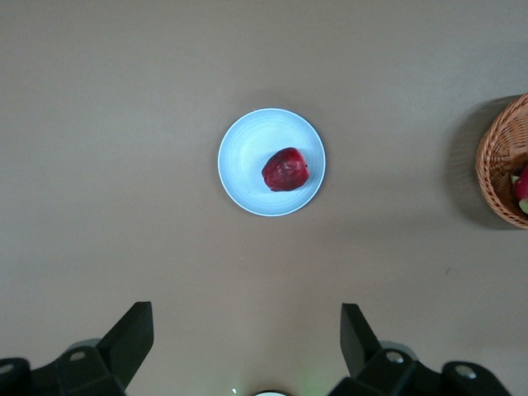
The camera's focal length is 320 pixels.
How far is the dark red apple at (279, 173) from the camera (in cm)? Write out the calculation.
Physical size: about 7.9 cm
Edges: (265, 181), (305, 161)
Size in pixels = sqrt((305 - 265)^2 + (181 - 161)^2) = 45 px
Distance = focal length * physical size / size in pixels = 320 * 7.9 / 45 = 56.2 cm
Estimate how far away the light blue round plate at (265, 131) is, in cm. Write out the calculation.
Physical size: about 19.9 cm
Edges: (271, 108), (271, 215)
Size in pixels = 215 - 108 = 107 px
Distance = focal length * physical size / size in pixels = 320 * 19.9 / 107 = 59.5 cm
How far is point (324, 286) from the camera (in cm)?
65.3
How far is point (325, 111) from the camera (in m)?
0.595
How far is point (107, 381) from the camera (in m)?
0.088
